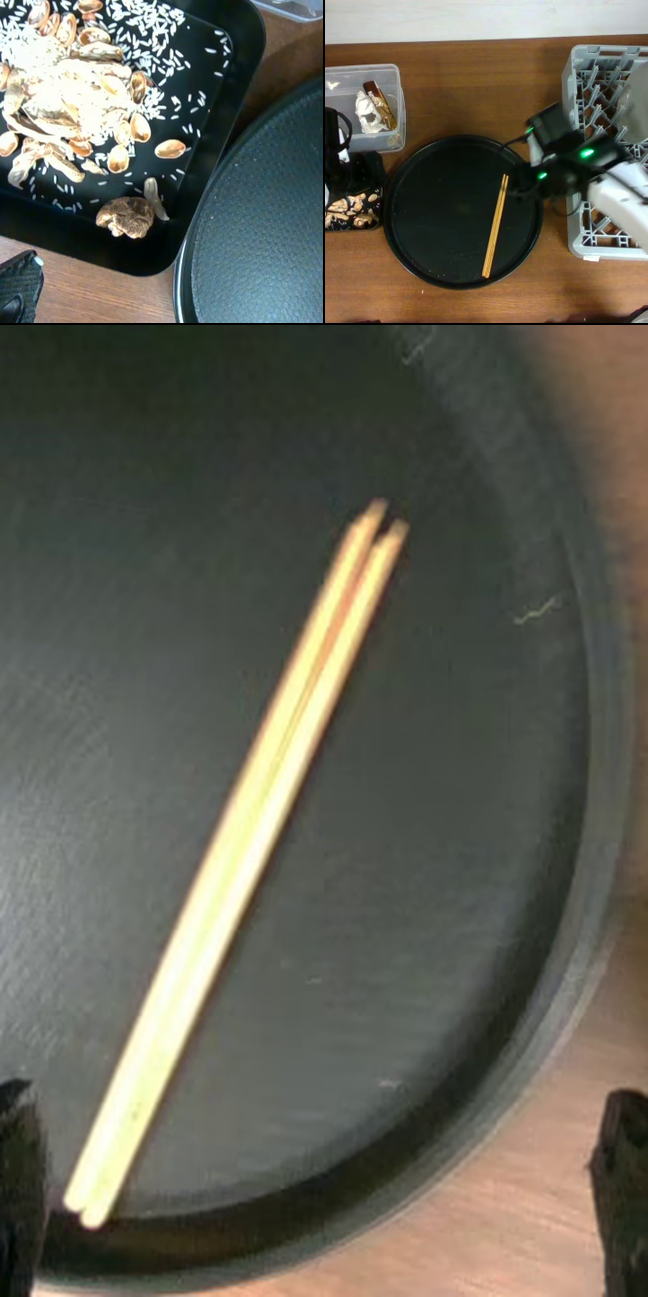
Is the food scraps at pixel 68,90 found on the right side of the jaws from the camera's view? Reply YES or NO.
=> NO.
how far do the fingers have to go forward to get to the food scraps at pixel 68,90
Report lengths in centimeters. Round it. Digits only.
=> 12
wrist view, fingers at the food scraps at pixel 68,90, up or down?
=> up
